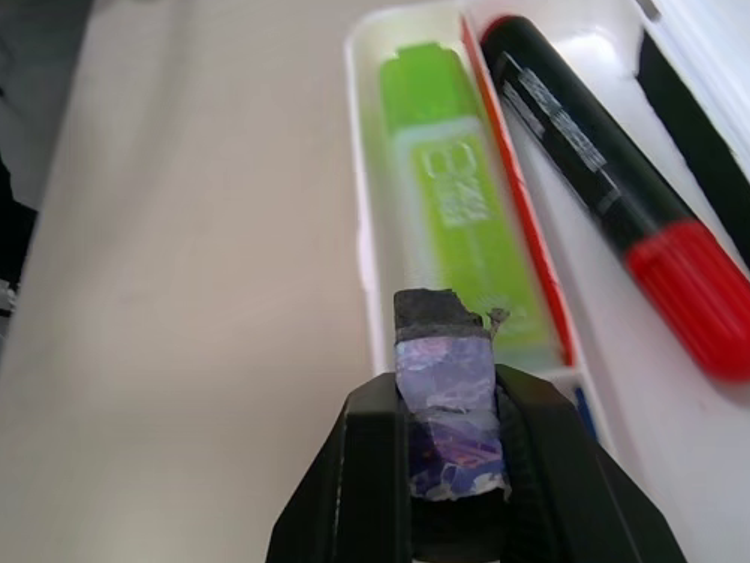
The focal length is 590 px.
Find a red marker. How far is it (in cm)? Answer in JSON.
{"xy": [630, 174], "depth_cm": 14.3}
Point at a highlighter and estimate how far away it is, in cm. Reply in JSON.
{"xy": [449, 189], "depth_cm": 15.2}
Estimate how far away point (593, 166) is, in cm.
14.9
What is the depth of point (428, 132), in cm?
16.3
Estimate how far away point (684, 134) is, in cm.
16.2
